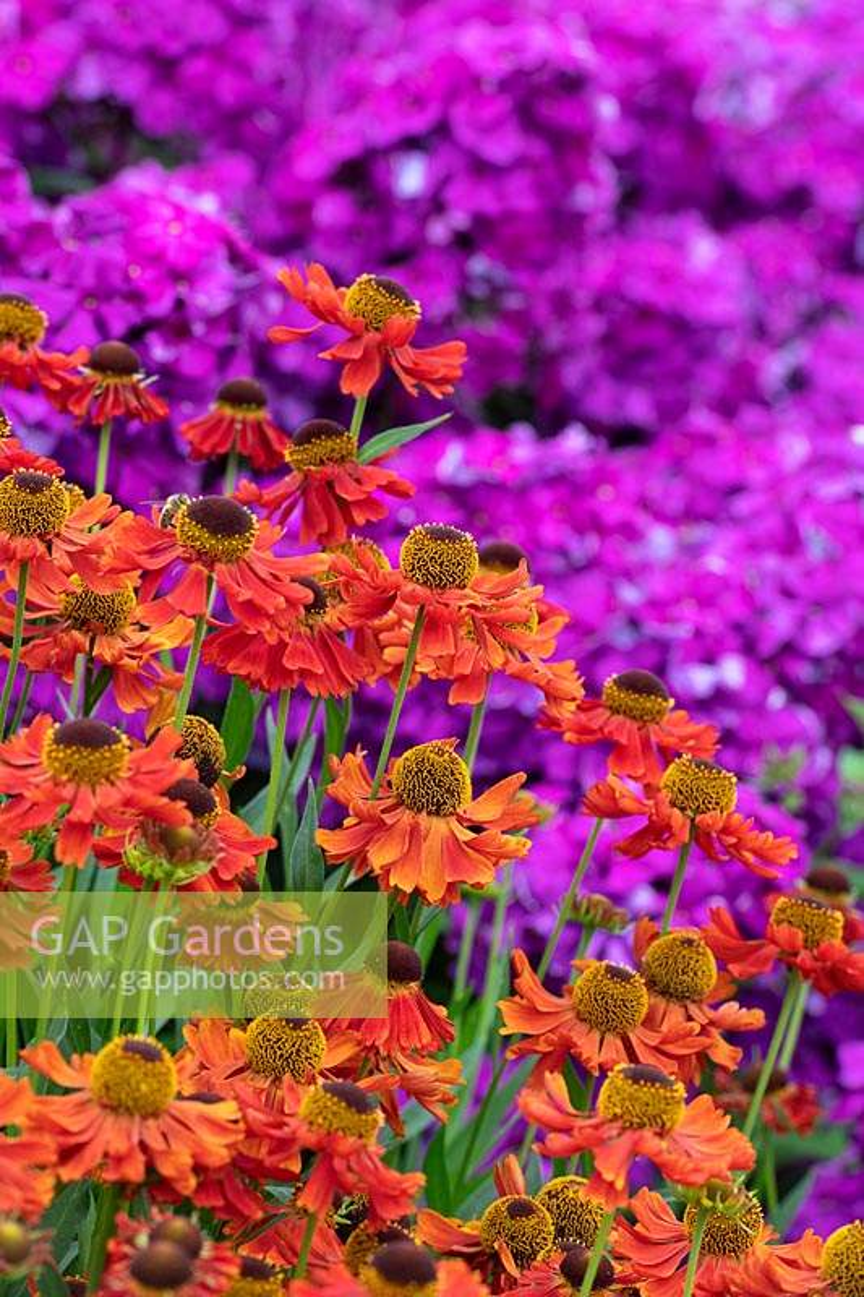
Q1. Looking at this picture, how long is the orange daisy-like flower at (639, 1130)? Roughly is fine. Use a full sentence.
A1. End to end, the orange daisy-like flower at (639, 1130) spans about 5 centimetres.

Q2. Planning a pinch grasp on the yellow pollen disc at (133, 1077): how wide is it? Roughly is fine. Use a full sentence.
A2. Edge to edge, the yellow pollen disc at (133, 1077) spans 2 centimetres.

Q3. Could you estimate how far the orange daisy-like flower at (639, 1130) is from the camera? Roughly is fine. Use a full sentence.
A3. Seen from the camera, the orange daisy-like flower at (639, 1130) lies at a depth of 60 centimetres.

